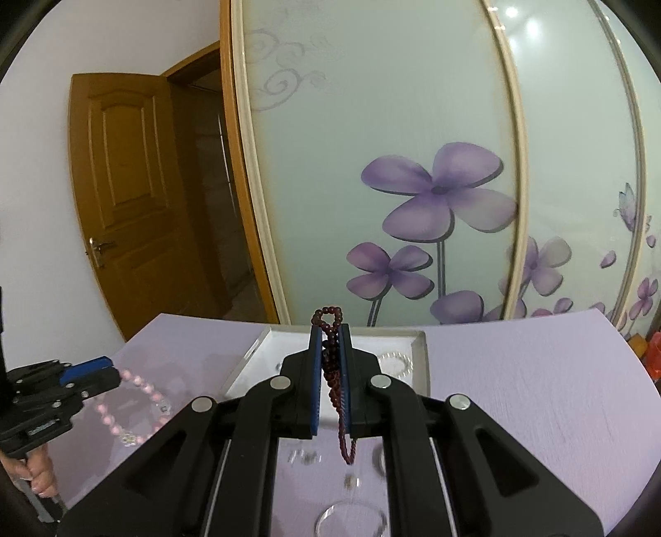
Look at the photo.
The actual distance between the spot at <296, 118> and the spot at <196, 345> is close to 0.65 m.
Going straight from the spot at <540, 295> to the spot at <449, 354> covers 0.69 m.
The spot at <357, 184> appears at a camera distance of 0.69 m.
Of the spot at <296, 118> and the spot at <449, 354>, the camera is closer to the spot at <449, 354>.
